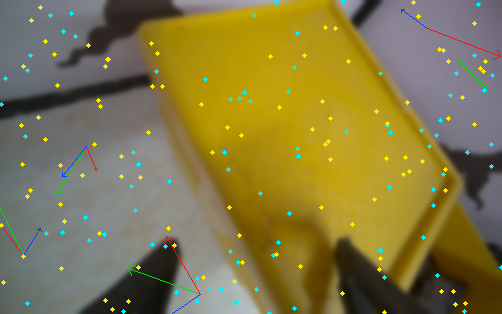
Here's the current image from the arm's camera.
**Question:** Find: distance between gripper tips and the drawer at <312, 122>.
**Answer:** The gap is 8.4 cm.

